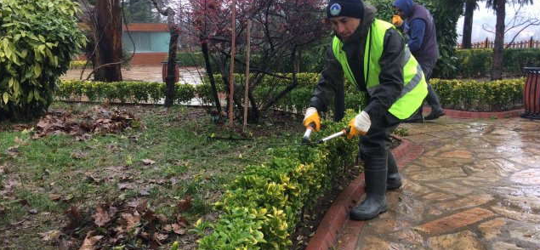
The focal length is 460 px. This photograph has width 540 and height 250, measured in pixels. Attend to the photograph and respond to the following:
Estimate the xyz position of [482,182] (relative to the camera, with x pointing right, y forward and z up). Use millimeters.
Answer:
(2053, 4379, -554)

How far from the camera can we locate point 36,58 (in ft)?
21.2

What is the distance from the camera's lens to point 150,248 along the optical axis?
280cm

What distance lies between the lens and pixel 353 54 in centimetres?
316

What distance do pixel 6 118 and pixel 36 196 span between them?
397cm

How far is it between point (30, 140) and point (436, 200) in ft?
15.1

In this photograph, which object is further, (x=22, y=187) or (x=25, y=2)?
(x=25, y=2)

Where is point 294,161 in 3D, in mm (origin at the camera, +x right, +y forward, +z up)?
(164, 3022, -240)

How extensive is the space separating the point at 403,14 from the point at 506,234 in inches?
124

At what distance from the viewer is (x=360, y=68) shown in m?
3.24

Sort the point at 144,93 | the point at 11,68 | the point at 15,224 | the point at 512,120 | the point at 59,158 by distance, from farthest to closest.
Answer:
the point at 144,93
the point at 512,120
the point at 11,68
the point at 59,158
the point at 15,224

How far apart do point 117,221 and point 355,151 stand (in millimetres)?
2347

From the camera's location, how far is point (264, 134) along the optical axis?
5.96 metres

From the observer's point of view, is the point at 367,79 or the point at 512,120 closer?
the point at 367,79

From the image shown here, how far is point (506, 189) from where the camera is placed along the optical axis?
415 centimetres

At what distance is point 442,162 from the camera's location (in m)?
5.09

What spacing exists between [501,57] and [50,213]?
34.7ft

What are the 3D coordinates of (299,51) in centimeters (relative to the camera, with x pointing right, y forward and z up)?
(46, 698, 112)

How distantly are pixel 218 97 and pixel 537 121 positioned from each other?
5252mm

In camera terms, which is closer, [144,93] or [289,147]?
[289,147]

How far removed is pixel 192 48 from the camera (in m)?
6.25

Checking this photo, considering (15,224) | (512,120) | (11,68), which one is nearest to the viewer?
(15,224)

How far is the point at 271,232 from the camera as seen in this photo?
7.32 ft
